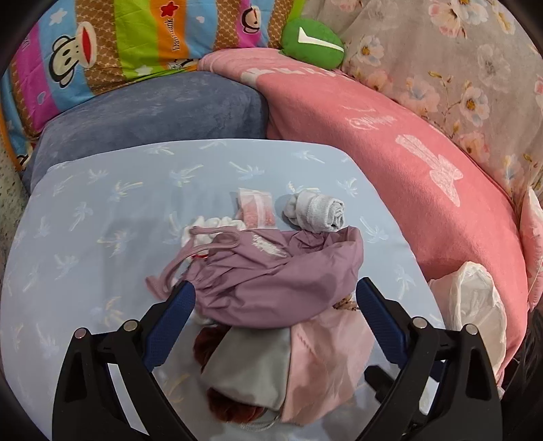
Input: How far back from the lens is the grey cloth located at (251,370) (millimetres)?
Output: Approx. 111 millimetres.
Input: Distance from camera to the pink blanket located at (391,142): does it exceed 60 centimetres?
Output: No.
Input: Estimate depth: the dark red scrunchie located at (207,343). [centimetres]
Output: Approx. 13.0 centimetres.
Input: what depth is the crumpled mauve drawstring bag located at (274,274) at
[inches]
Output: Approx. 5.1 inches.
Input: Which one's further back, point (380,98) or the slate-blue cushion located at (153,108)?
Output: Point (380,98).
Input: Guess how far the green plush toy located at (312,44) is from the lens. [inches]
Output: Approx. 30.0 inches.
